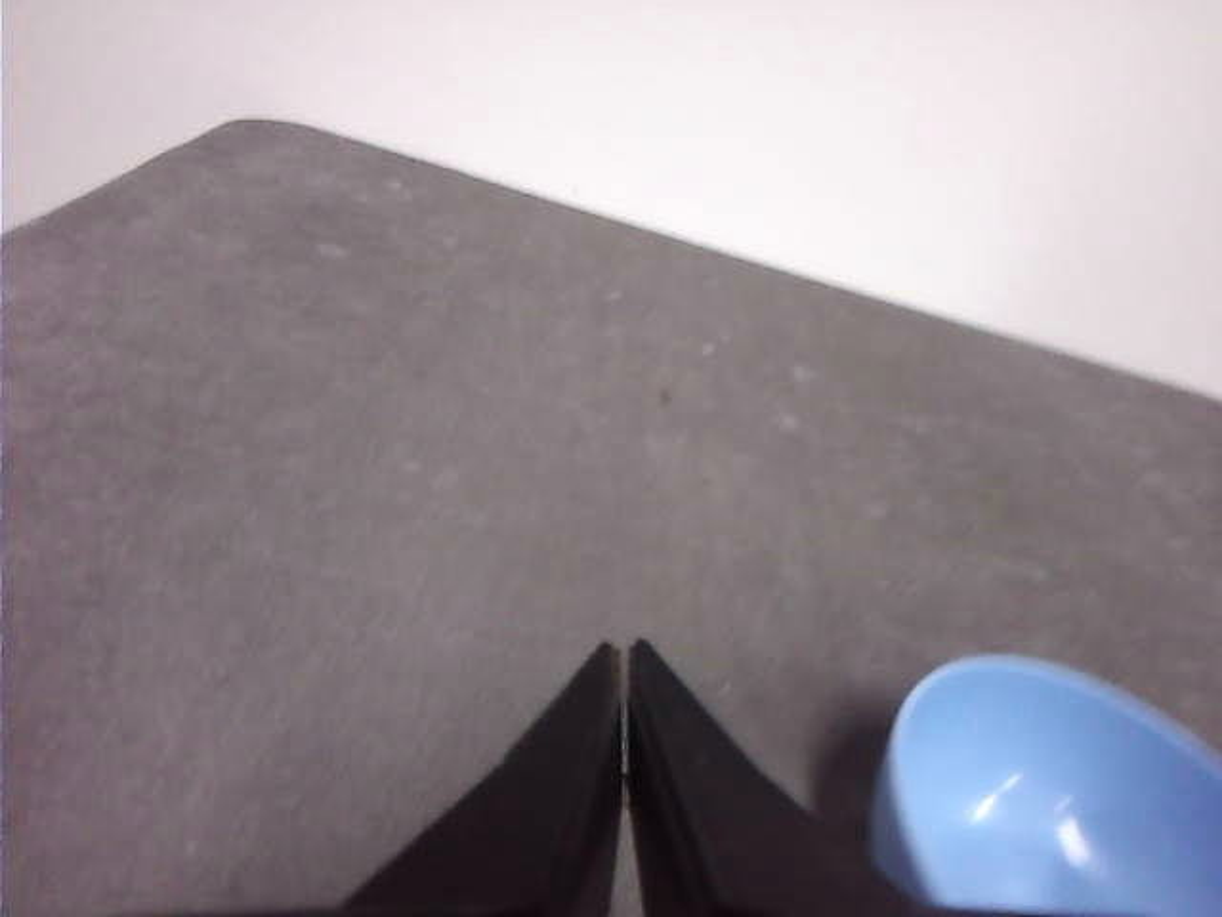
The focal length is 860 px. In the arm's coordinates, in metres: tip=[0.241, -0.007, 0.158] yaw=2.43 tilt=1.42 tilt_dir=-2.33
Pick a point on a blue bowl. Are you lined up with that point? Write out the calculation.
Blue bowl: pixel (1051, 795)
Spot straight below the gripper: below the picture
Error right in the picture ≈ 0.180 m
Error up in the picture ≈ 0.107 m
Picture right, in the arm's axes = (cos(yaw), sin(yaw)) = (cos(2.43), sin(2.43)) = (-0.757, 0.653)
Picture up, in the arm's axes = (-sin(yaw), cos(yaw)) = (-0.653, -0.757)
Move = error right * picture right + error up * picture up = 0.180 * (-0.757, 0.653) + 0.107 * (-0.653, -0.757) = (-0.206, 0.037) m
Goal = tip + move = (0.241, -0.007) + (-0.206, 0.037) = (0.035, 0.030) m
Length of the move = sqrt((-0.206)^2 + 0.037^2) = 0.209 m
Lined up (within 0.02 m)? 0.209 >= 0.02, so no
